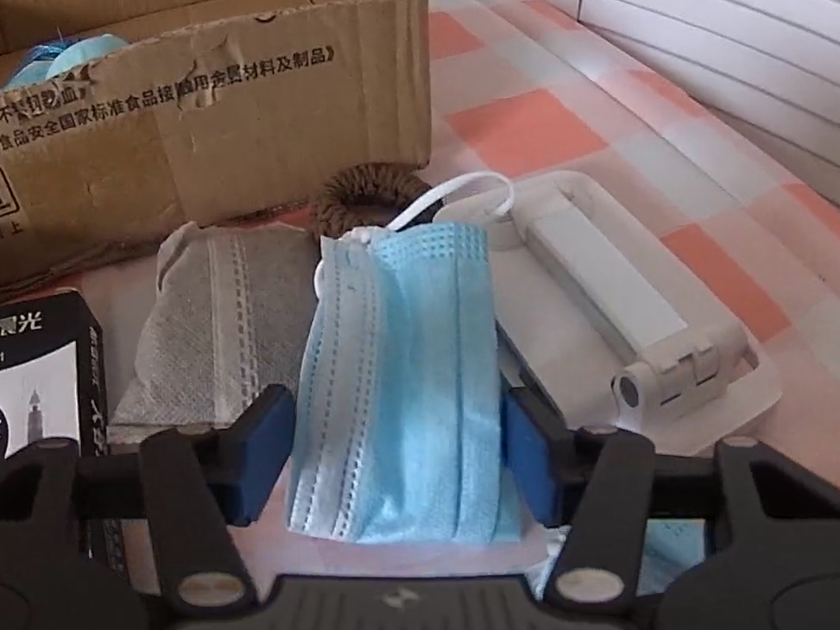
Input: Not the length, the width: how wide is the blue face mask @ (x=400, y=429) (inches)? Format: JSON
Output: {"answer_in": 1.8}
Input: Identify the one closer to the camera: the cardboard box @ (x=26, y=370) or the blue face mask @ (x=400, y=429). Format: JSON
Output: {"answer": "blue face mask"}
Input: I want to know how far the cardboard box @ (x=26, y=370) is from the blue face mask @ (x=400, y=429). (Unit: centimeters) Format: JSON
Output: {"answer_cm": 11.2}
